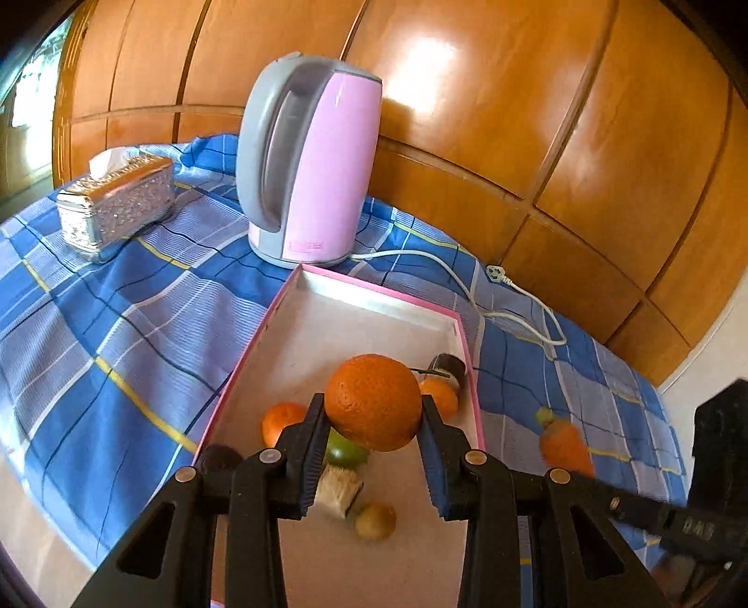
- Someone ordered these by distance from the lens, farthest first: the pink kettle near (310,123), then the orange fruit near (372,395). Is that correct or wrong?
- correct
- With image rows numbered from the top starting at zero, is the row number of the pink kettle near (310,123) larger than that of the orange fruit near (372,395)?
- no
- Suppose a person claims the orange fruit near (372,395) is closer to the lens than the green fruit near (344,452). Is that person right or wrong?
- right
